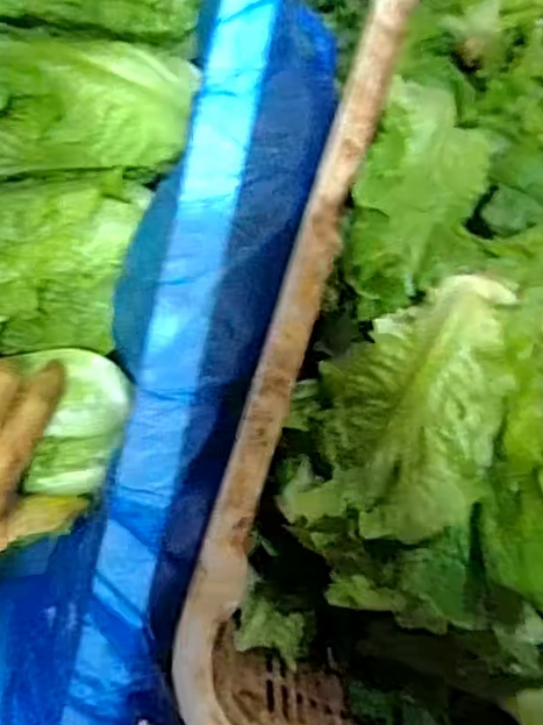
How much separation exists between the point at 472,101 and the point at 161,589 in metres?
0.459

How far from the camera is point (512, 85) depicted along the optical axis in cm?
60.0

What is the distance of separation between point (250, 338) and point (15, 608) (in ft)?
0.707

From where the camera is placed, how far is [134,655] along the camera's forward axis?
0.380 meters

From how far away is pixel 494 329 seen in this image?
44.3 centimetres

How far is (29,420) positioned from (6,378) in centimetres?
2.9

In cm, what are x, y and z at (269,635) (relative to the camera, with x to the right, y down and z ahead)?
(-0.3, 19.8, 53.4)

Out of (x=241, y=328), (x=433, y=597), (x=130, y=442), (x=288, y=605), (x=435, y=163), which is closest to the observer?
(x=130, y=442)

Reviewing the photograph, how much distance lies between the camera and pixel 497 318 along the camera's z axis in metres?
0.446

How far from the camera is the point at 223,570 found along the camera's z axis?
42.4cm

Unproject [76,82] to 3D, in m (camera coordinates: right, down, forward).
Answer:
(-0.120, -0.172, 0.417)

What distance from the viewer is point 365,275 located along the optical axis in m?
0.454

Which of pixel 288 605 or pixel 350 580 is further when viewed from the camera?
pixel 288 605

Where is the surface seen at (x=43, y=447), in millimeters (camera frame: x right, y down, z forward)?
(-144, 53, 439)

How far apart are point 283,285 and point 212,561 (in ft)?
0.550

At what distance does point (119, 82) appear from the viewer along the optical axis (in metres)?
0.429

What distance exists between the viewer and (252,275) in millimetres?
403

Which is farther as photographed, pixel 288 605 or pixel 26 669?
pixel 288 605

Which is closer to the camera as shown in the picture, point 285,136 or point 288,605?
point 285,136

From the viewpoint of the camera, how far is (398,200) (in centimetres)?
49.8

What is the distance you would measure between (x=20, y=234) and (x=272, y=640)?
13.34 inches

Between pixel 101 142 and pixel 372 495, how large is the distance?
276 mm

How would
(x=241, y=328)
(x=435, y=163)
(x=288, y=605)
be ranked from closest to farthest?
(x=241, y=328) < (x=435, y=163) < (x=288, y=605)
